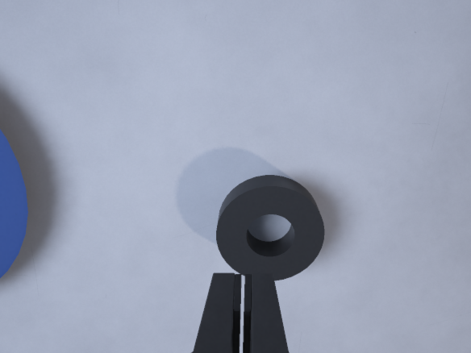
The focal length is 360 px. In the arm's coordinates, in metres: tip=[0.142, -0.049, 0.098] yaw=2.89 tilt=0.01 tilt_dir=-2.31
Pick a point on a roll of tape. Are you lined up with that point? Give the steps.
Roll of tape: pixel (281, 250)
Going straight down, the gripper lands at: (245, 165)
Offset right in the picture ≈ 0.027 m
Offset up in the picture ≈ -0.055 m
Picture right, in the arm's axes = (cos(yaw), sin(yaw)) = (cos(2.89), sin(2.89)) = (-0.969, 0.249)
Picture up, in the arm's axes = (-sin(yaw), cos(yaw)) = (-0.249, -0.969)
Move = offset right * picture right + offset up * picture up = 0.027 * (-0.969, 0.249) + (-0.055) * (-0.249, -0.969) = (-0.012, 0.060) m
Goal = tip + move = (0.142, -0.049) + (-0.012, 0.060) = (0.130, 0.011) m
Length of the move = sqrt((-0.012)^2 + 0.060^2) = 0.061 m
Lined up (within 0.02 m)? 0.061 >= 0.02, so no
